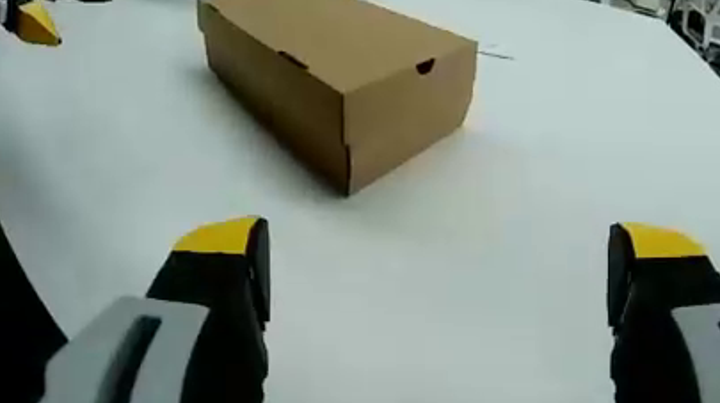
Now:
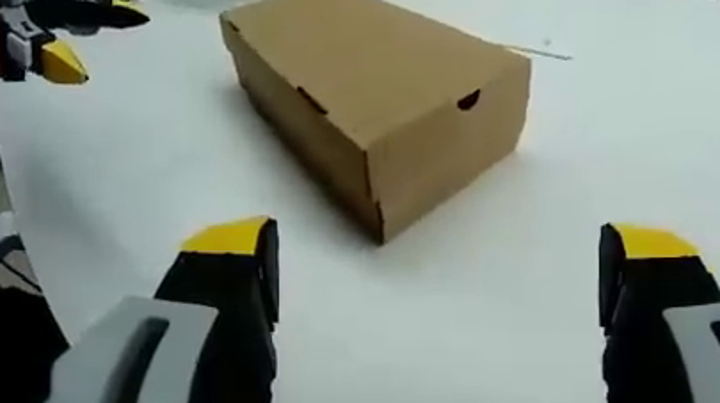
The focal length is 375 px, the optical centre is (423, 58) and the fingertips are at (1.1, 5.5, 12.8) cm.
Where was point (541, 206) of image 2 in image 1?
[489, 174]
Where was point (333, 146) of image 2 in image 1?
[309, 100]
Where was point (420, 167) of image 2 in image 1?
[384, 126]
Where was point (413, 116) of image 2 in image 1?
[381, 75]
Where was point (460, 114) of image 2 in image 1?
[418, 78]
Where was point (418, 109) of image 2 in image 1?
[386, 70]
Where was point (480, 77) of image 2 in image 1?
[436, 52]
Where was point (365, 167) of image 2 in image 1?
[341, 113]
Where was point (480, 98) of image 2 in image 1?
[435, 66]
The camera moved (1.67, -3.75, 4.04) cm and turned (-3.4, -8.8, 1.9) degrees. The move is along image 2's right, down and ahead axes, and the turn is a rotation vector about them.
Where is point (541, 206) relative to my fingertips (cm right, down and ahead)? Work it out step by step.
In image 1: (489, 174)
Lens distortion: too large to triangulate
Depth ≈ 26.6 cm
Right of the camera ≈ 9.2 cm
Down from the camera ≈ 11.6 cm
From the fingertips = (right, down, depth) − fingertips = (9.2, 11.6, 26.6) − (1.1, 5.5, 12.8) = (8.1, 6.1, 13.8) cm
Between the fingers? no
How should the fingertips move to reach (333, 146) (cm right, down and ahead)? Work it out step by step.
In image 1: (309, 100)
Lens distortion: small
Without the rotation = (309, 100) rotated by (3.4, 8.8, -1.9) degrees = (371, 79)
Shift in y = 79 − 146 = -67 px
Pixels from centre = 79 − 58 = 21 px
Depth = (focal length × move down − pixels from centre × move ahead) / shift = (375 × (-3.75) − 21 × 4.04) / (-67) = (-1406.25 − 84.84) / (-67) = -1491.09 / (-67) = 22.3 cm
Right of the camera ≈ -5.5 cm
Down from the camera ≈ 5.4 cm
From the fingertips = (right, down, depth) − fingertips = (-5.5, 5.4, 22.3) − (1.1, 5.5, 12.8) = (-6.6, -0.1, 9.5) cm
Between the fingers? no
